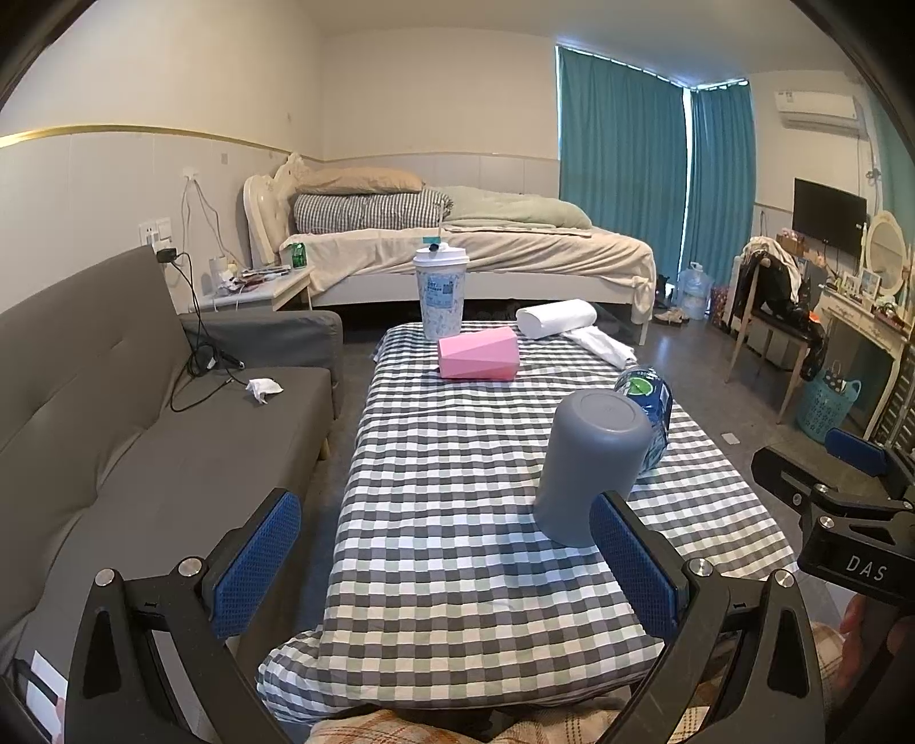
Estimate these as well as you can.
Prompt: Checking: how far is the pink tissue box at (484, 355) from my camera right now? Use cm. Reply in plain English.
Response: Relative to the camera, the pink tissue box at (484, 355) sits at a depth of 42.5 cm.

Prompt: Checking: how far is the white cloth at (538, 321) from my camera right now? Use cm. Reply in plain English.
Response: Relative to the camera, the white cloth at (538, 321) sits at a depth of 55.0 cm.

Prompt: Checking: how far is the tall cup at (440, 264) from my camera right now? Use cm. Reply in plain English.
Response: Relative to the camera, the tall cup at (440, 264) sits at a depth of 49.1 cm.

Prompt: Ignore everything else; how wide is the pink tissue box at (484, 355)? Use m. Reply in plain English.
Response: Measured across, the pink tissue box at (484, 355) comes to 0.059 m.

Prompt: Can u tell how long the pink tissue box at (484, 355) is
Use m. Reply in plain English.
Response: The real-world length of the pink tissue box at (484, 355) comes to approximately 0.098 m.

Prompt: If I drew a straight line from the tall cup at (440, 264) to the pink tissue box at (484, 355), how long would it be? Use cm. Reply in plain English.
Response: Taking depth into account, the tall cup at (440, 264) and the pink tissue box at (484, 355) are 16.5 cm apart.

